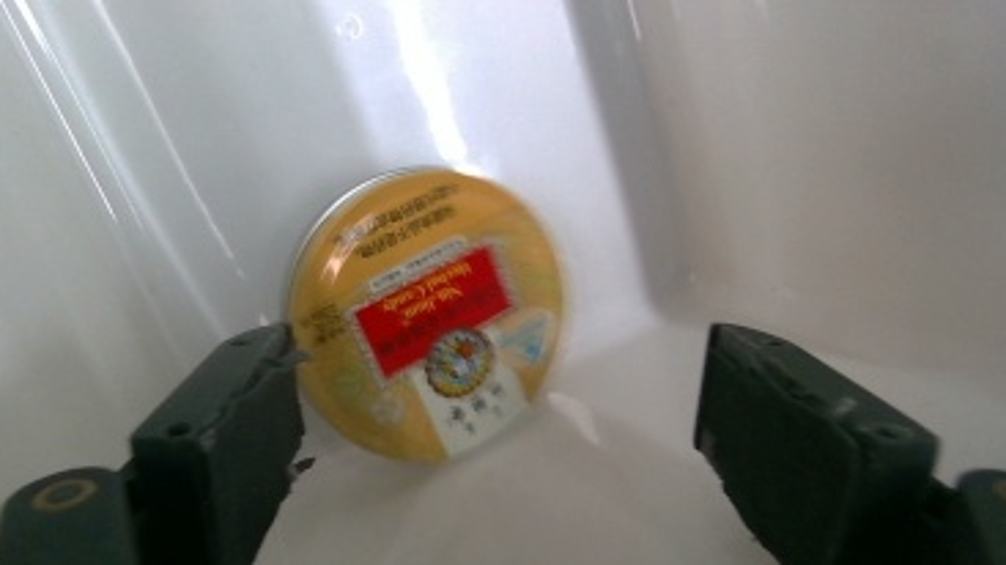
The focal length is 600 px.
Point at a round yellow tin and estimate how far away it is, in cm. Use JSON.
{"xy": [434, 311], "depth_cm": 16.3}
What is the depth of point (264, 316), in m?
0.166
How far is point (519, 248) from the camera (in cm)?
16.6
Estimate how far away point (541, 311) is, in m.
0.172
